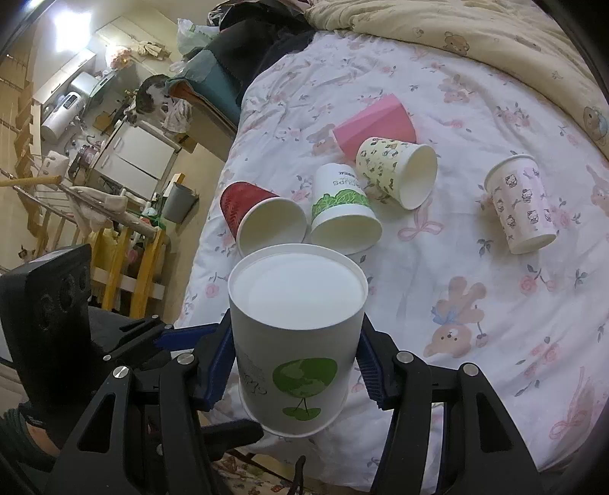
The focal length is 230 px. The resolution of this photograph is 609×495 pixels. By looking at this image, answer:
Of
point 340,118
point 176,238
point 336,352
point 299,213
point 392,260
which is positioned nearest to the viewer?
point 336,352

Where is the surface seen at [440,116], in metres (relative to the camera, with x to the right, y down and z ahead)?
(0.205, -0.194, 0.242)

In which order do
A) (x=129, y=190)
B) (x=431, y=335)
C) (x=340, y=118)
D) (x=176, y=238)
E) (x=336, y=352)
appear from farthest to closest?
1. (x=129, y=190)
2. (x=176, y=238)
3. (x=340, y=118)
4. (x=431, y=335)
5. (x=336, y=352)

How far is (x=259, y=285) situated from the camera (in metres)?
0.08

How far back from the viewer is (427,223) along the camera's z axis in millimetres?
213

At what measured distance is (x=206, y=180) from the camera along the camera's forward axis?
1574mm

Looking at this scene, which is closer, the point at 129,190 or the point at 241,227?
the point at 241,227

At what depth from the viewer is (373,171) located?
8.69 inches

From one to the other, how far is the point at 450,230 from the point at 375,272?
0.09 metres

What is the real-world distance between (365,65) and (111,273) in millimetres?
1770

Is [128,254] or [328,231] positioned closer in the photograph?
[328,231]

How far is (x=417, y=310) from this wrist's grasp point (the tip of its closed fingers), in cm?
12.8

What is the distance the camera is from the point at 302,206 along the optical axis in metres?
0.31

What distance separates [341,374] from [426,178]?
21.9cm

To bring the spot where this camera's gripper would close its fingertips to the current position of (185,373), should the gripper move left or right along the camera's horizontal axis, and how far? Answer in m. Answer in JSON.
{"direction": "left", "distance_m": 0.039}

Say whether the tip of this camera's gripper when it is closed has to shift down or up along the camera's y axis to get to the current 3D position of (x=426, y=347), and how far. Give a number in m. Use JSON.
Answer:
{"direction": "down", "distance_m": 0.045}

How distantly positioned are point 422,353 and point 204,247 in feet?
1.10

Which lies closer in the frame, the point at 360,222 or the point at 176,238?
the point at 360,222

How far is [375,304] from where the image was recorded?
21.7 cm

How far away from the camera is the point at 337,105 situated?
35.5 cm

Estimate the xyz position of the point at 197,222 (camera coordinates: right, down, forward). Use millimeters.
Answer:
(-632, -201, 1420)

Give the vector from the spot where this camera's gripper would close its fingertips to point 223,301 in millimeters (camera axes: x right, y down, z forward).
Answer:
(-99, 29, 178)

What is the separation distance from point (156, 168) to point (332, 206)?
104.57 inches

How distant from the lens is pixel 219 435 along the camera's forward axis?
8.0 cm

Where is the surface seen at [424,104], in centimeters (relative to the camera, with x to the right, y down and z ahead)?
(19.6, -22.5, 26.2)

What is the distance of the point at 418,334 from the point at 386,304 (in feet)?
0.15

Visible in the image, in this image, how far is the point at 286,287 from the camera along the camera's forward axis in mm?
84
